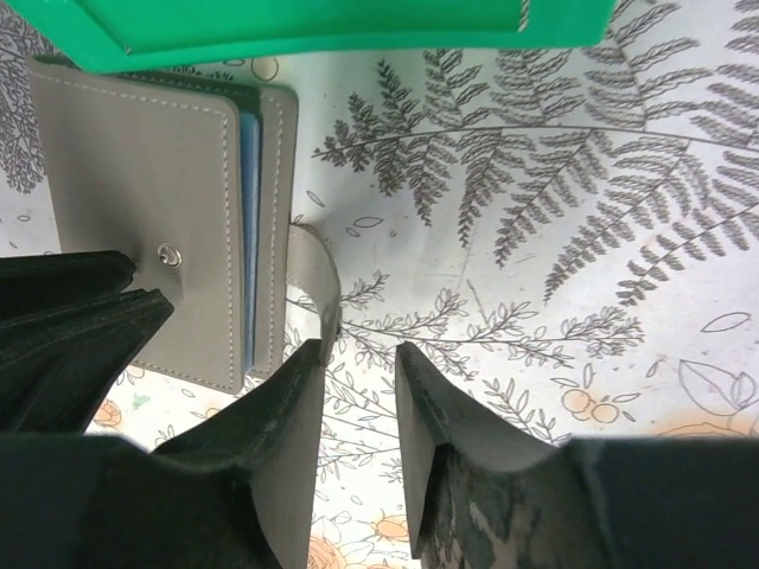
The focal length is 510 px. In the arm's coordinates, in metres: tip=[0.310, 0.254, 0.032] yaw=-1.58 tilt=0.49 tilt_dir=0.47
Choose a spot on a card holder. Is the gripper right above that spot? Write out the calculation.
Card holder: at (148, 148)
Spot straight below the gripper: (379, 310)
Gap right in the image ≈ -0.064 m
Gap up in the image ≈ 0.054 m
Image right, in the arm's axes = (cos(yaw), sin(yaw)) = (cos(-1.58), sin(-1.58)) = (-0.009, -1.000)
Image up, in the arm's axes = (-sin(yaw), cos(yaw)) = (1.000, -0.009)
Move = gap right × image right + gap up × image up = -0.064 × (-0.009, -1.000) + 0.054 × (1.000, -0.009) = (0.055, 0.064) m
Goal = tip + move = (0.310, 0.254) + (0.055, 0.064) = (0.365, 0.318) m
Distance to move = √(0.055² + 0.064²) = 0.084 m
Lined up (within 0.02 m)? 0.084 ≥ 0.02, so no
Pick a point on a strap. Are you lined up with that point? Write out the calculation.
Strap: at (313, 275)
Spot straight below the gripper: (379, 310)
Gap right in the image ≈ -0.022 m
Gap up in the image ≈ 0.011 m
Image right, in the arm's axes = (cos(yaw), sin(yaw)) = (cos(-1.58), sin(-1.58)) = (-0.009, -1.000)
Image up, in the arm's axes = (-sin(yaw), cos(yaw)) = (1.000, -0.009)
Move = gap right × image right + gap up × image up = -0.022 × (-0.009, -1.000) + 0.011 × (1.000, -0.009) = (0.011, 0.022) m
Goal = tip + move = (0.310, 0.254) + (0.011, 0.022) = (0.321, 0.276) m
Distance to move = √(0.011² + 0.022²) = 0.025 m
Lined up (within 0.02 m)? 0.025 ≥ 0.02, so no
